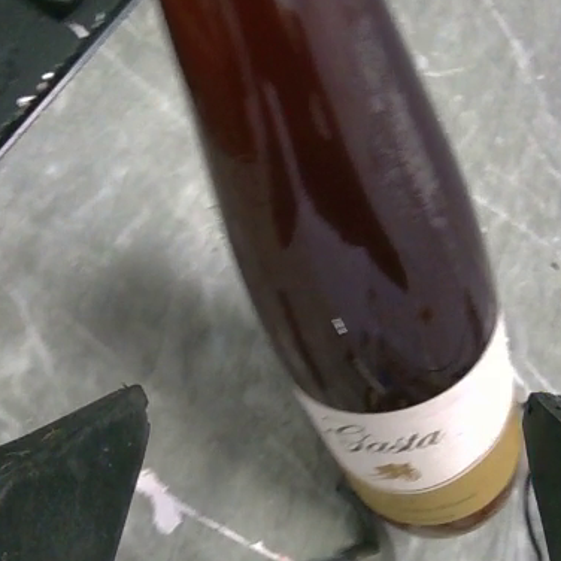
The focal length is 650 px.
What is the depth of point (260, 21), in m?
0.13
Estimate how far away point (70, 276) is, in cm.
25.4
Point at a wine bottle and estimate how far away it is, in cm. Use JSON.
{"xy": [328, 158], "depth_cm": 14.2}
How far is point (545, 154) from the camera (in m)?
0.39
